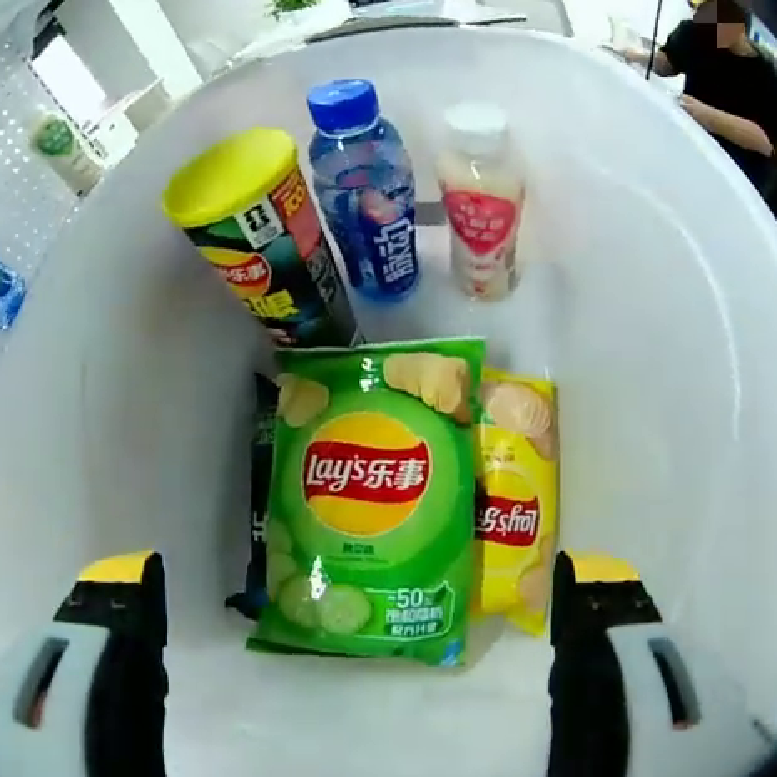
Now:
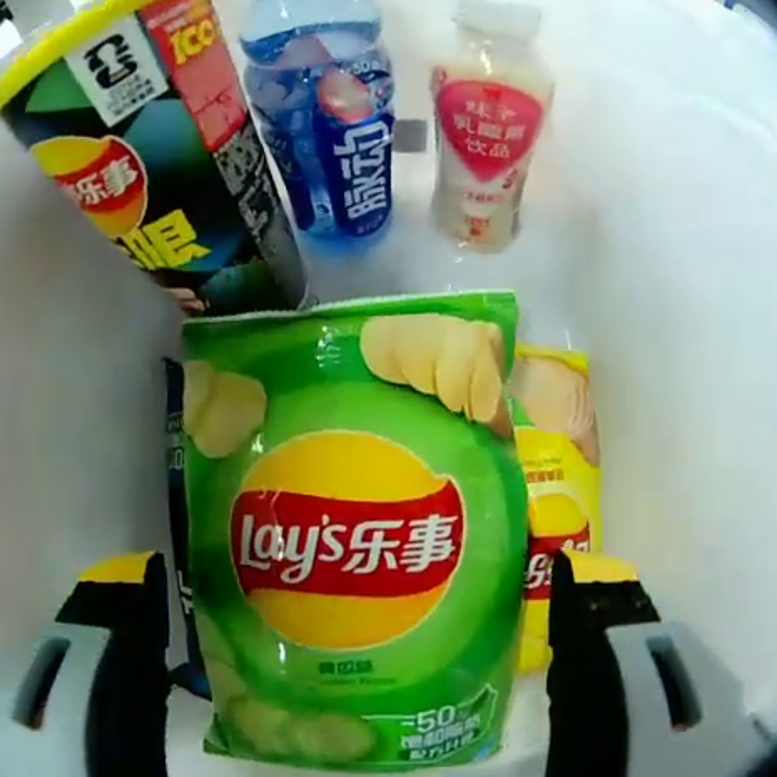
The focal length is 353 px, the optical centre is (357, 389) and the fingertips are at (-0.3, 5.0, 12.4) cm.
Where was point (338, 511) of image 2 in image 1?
[363, 452]
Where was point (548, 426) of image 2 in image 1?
[507, 426]
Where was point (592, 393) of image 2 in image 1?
[557, 411]
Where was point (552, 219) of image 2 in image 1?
[540, 277]
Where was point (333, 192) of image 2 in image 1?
[375, 265]
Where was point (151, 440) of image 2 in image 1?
[241, 426]
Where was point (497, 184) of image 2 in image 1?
[489, 257]
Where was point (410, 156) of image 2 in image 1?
[433, 228]
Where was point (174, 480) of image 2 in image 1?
[257, 451]
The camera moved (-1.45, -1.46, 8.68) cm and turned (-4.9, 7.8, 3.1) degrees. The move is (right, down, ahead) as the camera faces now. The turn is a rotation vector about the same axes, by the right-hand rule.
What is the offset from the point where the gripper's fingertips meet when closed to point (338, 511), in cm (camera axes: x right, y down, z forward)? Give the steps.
In image 1: (363, 452)
Lens distortion: small
Without the rotation = (363, 452) rotated by (4.9, -7.8, -3.1) degrees = (318, 422)
Disparity in y = 422 - 511 = -89 px
Pixels from centre = 422 - 389 = 33 px
Depth = (focal length * move down - pixels from centre * move ahead) / disparity = (353 * (-1.46) - 33 * 8.68) / (-89) = (-515.38 - 286.44) / (-89) = -801.82 / (-89) = 9.0 cm
Right of the camera = (x - centre x) * depth / focal length = (338 - 357) * 9.0 / 353 = -0.5 cm
Down from the camera = (y - centre y) * depth / focal length = (511 - 389) * 9.0 / 353 = 3.1 cm
Offset = (right, down, depth) - fingertips = (-0.5, 3.1, 9.0) - (-0.3, 5.0, 12.4) = (-0.2, -1.9, -3.4) cm
Would closing now pinch that exact spot? maybe
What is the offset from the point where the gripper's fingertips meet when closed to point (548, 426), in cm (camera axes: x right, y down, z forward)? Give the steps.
In image 1: (507, 426)
Lens distortion: large, but it has little effect on this depth
Without the rotation = (507, 426) rotated by (4.9, -7.8, -3.1) degrees = (453, 388)
Disparity in x = 453 - 548 = -95 px
Pixels from centre = 453 - 357 = 96 px
Depth = (focal length * move right - pixels from centre * move ahead) / disparity = (353 * (-1.45) - 96 * 8.68) / (-95) = (-511.85 - 833.28) / (-95) = -1345.13 / (-95) = 14.2 cm
Right of the camera: about 8.7 cm
Down from the camera: about 1.7 cm
Offset = (right, down, depth) - fingertips = (8.7, 1.7, 14.2) - (-0.3, 5.0, 12.4) = (9.0, -3.3, 1.8) cm
Would closing now pinch that exact spot? no
